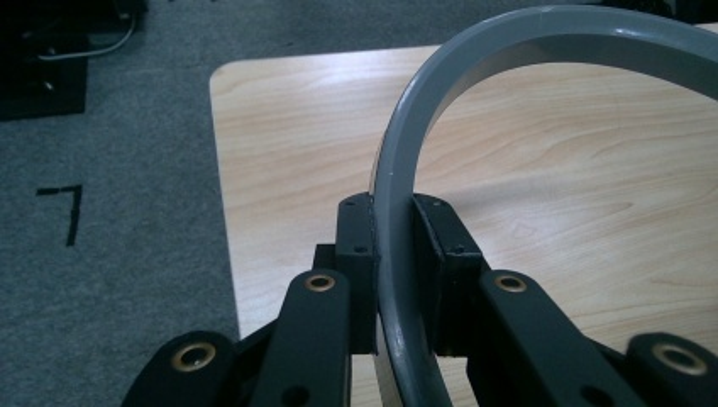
<question>Find the distance between the table near (280, 134) and the camera.</question>
<answer>27.5cm.</answer>
<question>how far is it the surface at (187, 36) to the surface at (347, 287)</question>
<answer>138.5cm.</answer>
<question>Estimate the distance from the camera to the surface at (41, 34).</question>
<answer>109.4cm.</answer>
